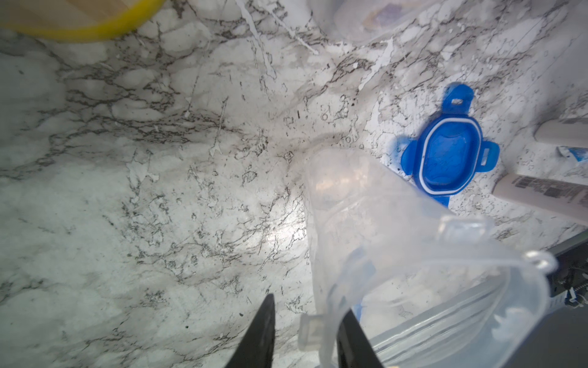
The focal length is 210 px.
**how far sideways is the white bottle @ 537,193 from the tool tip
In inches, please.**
Right 9.9 inches.

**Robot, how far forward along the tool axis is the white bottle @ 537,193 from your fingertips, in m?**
Approximately 0.129 meters.

